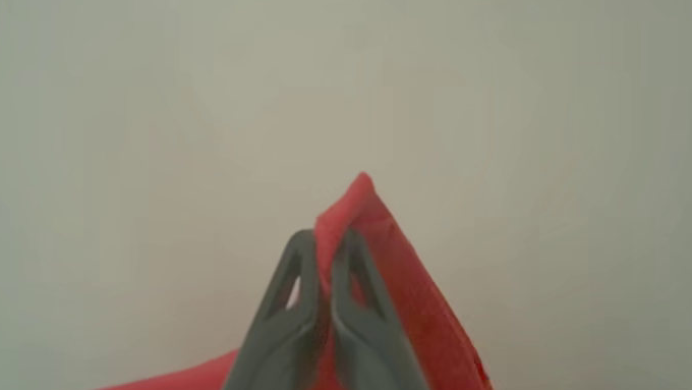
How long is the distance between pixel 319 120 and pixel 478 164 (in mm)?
114

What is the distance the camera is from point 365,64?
33.4cm

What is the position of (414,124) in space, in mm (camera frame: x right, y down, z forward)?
(44, -45, 328)

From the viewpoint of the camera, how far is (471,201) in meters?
0.324

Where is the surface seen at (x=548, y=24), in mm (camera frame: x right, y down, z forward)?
(111, -93, 283)

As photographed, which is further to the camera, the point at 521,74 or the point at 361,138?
the point at 361,138

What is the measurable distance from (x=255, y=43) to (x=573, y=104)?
20.9 centimetres

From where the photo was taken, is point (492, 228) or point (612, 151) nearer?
point (612, 151)

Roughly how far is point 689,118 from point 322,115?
21.9 centimetres

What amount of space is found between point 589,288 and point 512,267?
0.053m

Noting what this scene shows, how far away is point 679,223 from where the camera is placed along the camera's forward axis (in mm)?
290

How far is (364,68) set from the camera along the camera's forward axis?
0.334m

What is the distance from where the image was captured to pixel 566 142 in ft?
0.966

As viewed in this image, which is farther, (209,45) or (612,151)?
(209,45)

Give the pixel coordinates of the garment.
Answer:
(430, 336)

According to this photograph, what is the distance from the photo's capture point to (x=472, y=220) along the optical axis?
32.9 cm

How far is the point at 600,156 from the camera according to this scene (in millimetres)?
290

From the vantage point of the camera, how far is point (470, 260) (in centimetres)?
34.0
